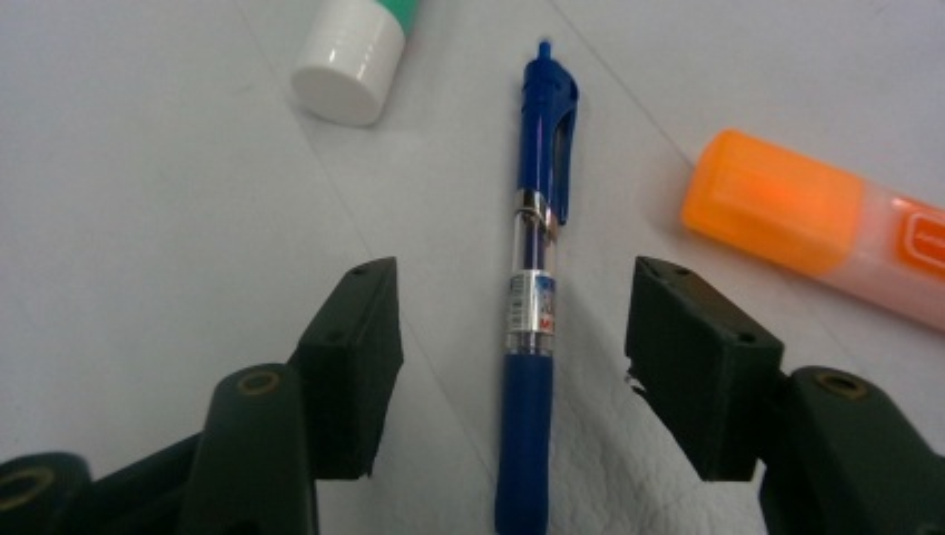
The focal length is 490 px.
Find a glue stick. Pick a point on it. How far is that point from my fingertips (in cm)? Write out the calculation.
Where the fingertips would meet: at (509, 295), depth ≈ 11.2 cm
Glue stick: at (776, 203), depth ≈ 11.5 cm
Ahead = object depth - fingertip depth = 11.5 - 11.2 = 0.3 cm
Right of the fingertips ≈ 6.4 cm
Down from the fingertips ≈ -2.1 cm
Straight-line distance = √(ahead² + right² + down²) = √(0.3² + 6.4² + (-2.1)²) = 6.7 cm
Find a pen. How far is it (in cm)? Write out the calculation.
Position in the image: (549, 92)
Edges: (508, 287), (552, 290)
Size in pixels = √((552 - 508)² + (290 - 287)²) = 44 px
Actual size ≈ 1.1 cm
Depth = focal length × actual size / size in pixels = 490 × 1.1 / 44 = 12.2 cm
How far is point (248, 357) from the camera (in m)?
0.125
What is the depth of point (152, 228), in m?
0.138
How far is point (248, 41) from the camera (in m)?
0.159
